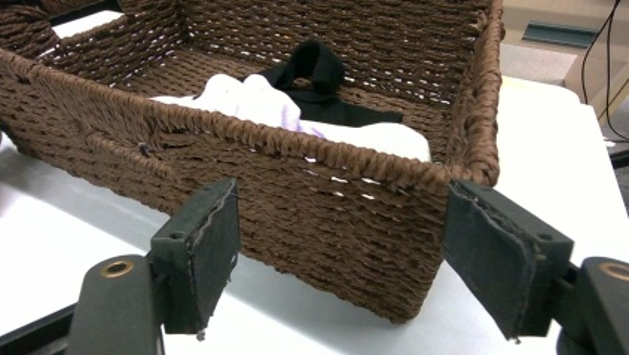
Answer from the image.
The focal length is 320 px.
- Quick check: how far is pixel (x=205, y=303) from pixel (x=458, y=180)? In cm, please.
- About 7.0 cm, straight-line.
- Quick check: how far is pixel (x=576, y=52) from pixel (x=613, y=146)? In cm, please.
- About 41.7 cm, straight-line.
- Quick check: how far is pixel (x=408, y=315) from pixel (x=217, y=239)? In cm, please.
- About 13.7 cm, straight-line.
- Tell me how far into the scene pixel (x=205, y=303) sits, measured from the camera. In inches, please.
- About 2.9 in from the camera.
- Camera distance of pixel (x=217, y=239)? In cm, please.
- 8.1 cm, roughly.
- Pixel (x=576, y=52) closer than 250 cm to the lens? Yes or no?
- Yes.
